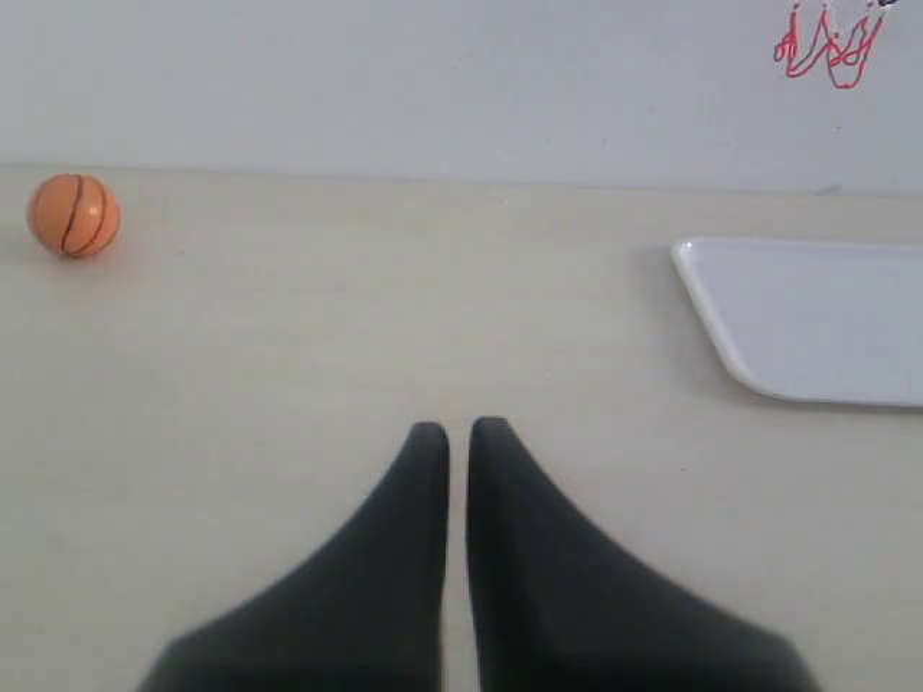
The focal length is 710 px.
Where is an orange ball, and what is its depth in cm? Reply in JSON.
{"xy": [75, 215], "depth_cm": 49.6}
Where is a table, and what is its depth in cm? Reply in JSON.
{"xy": [361, 330], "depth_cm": 46.9}
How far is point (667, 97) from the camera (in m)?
0.644
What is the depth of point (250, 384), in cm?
42.2
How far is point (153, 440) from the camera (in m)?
0.382
